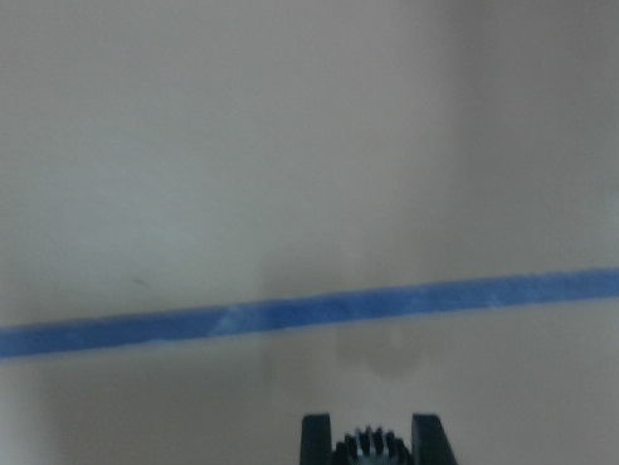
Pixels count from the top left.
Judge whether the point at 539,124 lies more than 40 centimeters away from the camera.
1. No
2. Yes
1
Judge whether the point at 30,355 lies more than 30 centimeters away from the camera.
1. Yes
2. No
2
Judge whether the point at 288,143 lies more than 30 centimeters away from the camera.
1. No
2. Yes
1
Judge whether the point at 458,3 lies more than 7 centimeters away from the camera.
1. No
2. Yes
2
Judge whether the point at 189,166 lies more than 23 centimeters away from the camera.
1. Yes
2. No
2
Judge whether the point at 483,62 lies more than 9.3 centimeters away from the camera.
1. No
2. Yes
2
